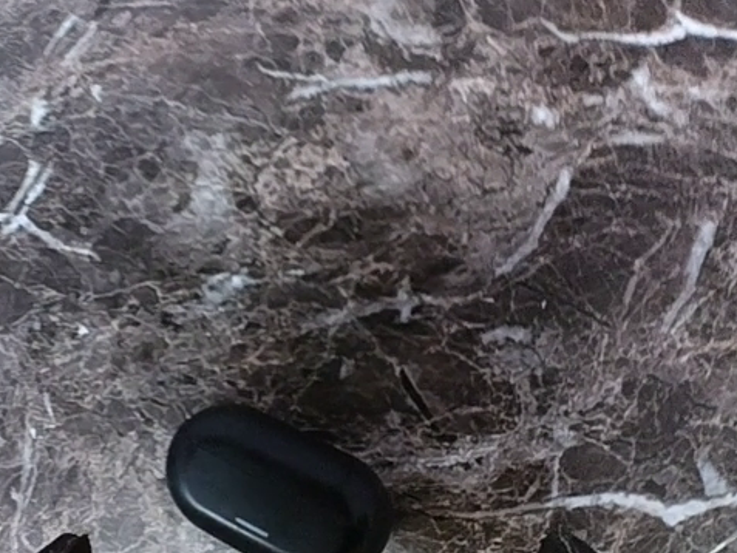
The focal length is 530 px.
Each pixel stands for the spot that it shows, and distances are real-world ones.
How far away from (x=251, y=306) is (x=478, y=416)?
76 mm

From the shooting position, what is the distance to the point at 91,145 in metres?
0.179

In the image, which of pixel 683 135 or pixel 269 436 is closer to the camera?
pixel 269 436

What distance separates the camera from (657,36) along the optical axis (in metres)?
0.166

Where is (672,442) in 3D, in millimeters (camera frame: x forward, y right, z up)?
(141, 96, -49)

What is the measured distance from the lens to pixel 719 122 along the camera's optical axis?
158 mm

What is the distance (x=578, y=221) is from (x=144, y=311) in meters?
0.143

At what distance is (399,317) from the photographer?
15.6cm

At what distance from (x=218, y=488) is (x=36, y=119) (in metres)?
0.169

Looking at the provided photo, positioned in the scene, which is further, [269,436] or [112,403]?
[112,403]

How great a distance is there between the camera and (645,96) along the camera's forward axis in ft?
0.532

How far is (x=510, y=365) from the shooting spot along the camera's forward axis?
0.494 feet

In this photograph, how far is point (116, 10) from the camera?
19.2 cm

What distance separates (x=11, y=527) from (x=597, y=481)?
0.686 feet

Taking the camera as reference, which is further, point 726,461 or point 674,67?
point 674,67

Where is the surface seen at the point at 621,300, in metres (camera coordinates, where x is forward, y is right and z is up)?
(0.151, 0.078, -0.007)

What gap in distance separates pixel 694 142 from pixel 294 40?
146 mm

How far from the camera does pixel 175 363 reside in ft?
0.525

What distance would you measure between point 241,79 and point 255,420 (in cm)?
11.8

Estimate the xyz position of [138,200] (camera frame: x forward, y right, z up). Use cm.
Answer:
(17.2, -8.0, 2.8)

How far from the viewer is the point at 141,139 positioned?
0.177 m
